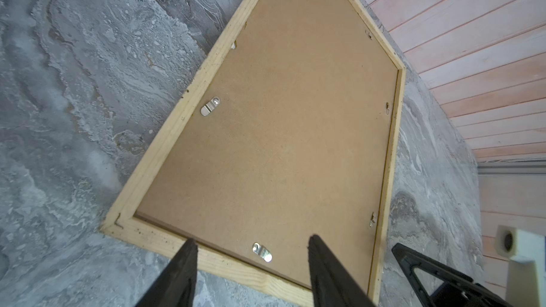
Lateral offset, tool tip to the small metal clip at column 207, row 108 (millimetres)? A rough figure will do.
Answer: Left: 40 millimetres.
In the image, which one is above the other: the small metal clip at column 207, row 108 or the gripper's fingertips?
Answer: The small metal clip at column 207, row 108.
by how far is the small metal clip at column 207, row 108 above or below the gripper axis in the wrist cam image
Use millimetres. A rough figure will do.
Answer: Up: 22 millimetres.
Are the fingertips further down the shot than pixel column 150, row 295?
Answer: No.
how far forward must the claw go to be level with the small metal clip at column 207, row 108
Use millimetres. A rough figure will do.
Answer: 117 millimetres.
